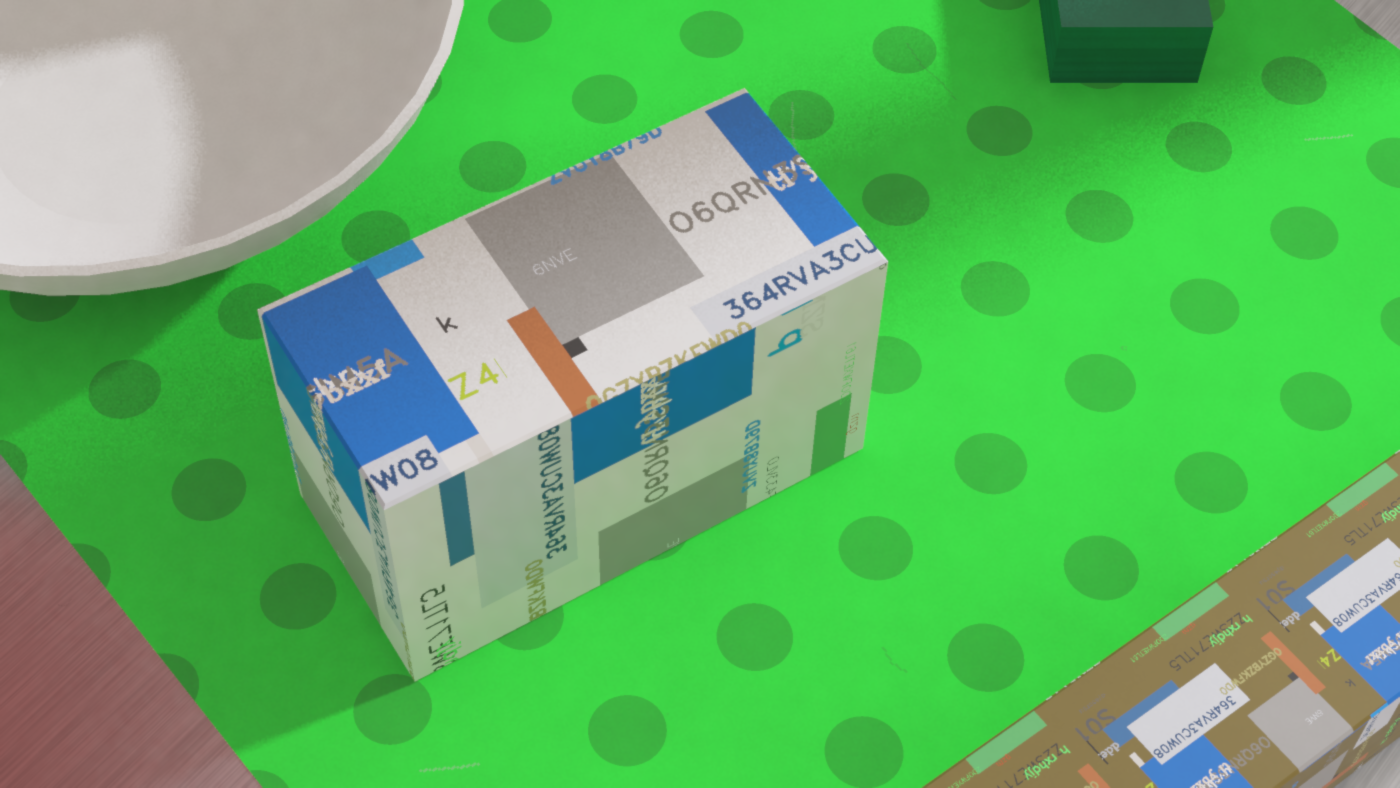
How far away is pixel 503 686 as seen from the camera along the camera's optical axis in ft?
1.804

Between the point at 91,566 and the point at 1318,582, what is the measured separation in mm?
288

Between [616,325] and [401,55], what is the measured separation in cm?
15.0

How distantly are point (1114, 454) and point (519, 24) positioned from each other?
0.212 meters

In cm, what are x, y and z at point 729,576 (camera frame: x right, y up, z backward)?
(0.7, -4.4, -56.8)

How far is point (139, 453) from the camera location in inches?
23.02

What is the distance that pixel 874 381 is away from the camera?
1.971 feet

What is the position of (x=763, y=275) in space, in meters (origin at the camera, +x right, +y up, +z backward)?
(0.014, 0.026, -0.521)

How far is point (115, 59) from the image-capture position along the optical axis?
2.143ft

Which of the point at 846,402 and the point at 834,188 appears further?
the point at 834,188

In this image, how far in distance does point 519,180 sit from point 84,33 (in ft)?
0.436

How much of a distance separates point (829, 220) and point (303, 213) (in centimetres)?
13.0

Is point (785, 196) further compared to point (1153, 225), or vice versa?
point (1153, 225)

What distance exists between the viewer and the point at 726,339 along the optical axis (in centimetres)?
51.2

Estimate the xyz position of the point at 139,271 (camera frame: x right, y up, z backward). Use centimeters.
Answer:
(-13.2, 2.9, -55.4)

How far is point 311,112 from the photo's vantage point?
2.104ft

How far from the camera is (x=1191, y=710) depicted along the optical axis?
50.8cm

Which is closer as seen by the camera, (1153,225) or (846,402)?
(846,402)

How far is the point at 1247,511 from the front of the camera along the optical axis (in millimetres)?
580

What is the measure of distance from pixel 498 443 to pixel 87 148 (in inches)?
7.93

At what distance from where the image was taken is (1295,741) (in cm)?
50.4
